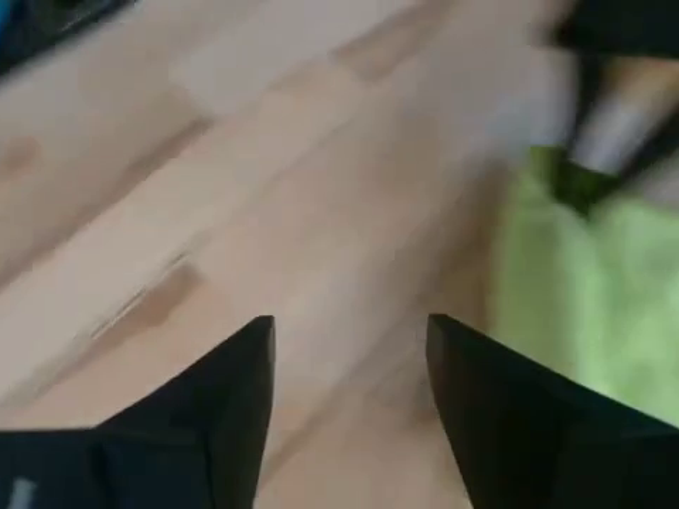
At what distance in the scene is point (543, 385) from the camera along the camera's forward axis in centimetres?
7.1

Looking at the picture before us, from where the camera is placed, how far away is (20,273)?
0.179 m

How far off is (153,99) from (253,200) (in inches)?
2.89

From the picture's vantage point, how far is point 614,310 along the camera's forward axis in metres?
0.198

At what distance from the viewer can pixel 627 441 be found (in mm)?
49

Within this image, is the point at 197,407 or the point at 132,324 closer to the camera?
the point at 197,407

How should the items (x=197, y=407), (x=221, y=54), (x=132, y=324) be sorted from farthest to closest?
(x=221, y=54), (x=132, y=324), (x=197, y=407)

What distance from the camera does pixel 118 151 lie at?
8.07 inches

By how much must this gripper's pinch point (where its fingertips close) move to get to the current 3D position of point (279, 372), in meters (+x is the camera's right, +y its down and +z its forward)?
(-0.027, 0.028, 0.071)

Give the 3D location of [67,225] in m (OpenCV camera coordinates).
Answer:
(-0.117, -0.012, 0.189)

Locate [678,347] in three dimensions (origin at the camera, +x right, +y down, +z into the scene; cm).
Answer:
(13.9, 3.8, 19.6)

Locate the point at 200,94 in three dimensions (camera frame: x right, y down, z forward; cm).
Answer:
(-6.9, -7.9, 22.2)

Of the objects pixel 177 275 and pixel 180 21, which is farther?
pixel 180 21

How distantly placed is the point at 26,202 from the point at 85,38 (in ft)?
0.310

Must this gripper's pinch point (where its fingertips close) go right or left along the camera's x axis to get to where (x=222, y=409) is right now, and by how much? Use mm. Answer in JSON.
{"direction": "left", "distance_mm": 20}

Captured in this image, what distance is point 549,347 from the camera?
190mm

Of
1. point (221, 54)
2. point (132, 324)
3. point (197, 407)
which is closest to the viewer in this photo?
point (197, 407)

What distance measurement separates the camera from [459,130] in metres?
0.235

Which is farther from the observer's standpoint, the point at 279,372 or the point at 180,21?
the point at 180,21

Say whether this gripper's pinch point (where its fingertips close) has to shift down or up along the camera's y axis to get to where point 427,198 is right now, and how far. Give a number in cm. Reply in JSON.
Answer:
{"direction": "up", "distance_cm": 4.5}

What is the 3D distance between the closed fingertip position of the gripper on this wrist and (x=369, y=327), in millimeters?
84

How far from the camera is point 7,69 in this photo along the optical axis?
8.39 inches

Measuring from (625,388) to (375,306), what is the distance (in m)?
0.103

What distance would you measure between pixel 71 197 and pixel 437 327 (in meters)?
0.173

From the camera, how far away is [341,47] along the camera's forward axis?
0.244m

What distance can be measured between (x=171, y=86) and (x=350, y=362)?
0.158m

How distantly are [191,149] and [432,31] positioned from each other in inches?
5.85
